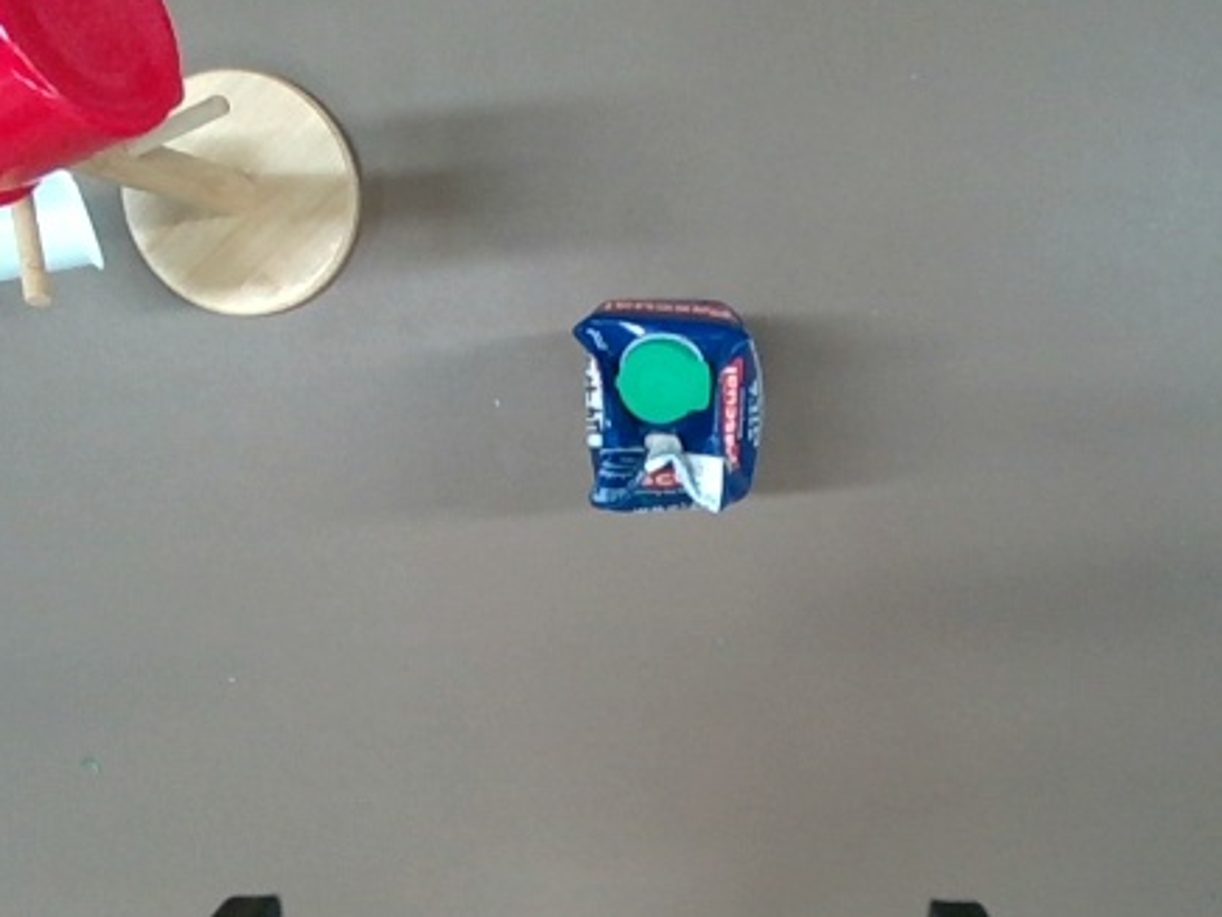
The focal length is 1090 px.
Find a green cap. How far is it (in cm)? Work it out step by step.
Pixel: (668, 382)
Opposite edges: (620, 397), (704, 359)
Span in pixels = √((704 - 620)² + (397 - 359)²) = 92 px
Real span ≈ 3.4 cm
Distance from the camera = focal length · real span / span in pixels = 1090 · 3.4 / 92 = 40.3 cm
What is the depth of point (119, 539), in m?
0.615
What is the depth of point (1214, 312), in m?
0.573
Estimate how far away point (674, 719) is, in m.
0.626
